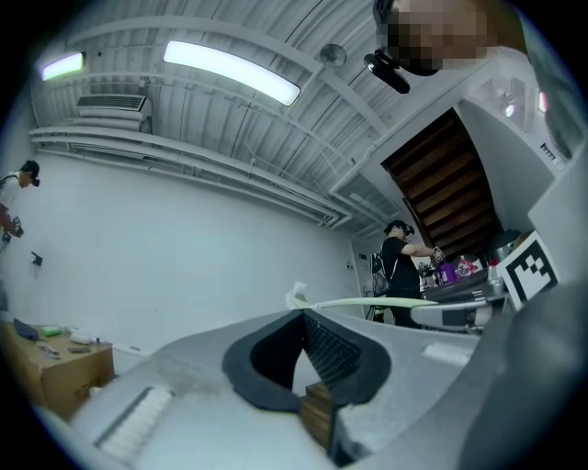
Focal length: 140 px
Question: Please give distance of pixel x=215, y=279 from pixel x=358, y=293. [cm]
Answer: 224.8

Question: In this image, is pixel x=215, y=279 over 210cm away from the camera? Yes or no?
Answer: No

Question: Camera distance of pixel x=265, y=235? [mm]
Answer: 1752

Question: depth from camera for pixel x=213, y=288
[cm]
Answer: 114.3

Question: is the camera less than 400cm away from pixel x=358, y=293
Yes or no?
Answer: Yes

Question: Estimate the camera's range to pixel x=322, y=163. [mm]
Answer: 1723

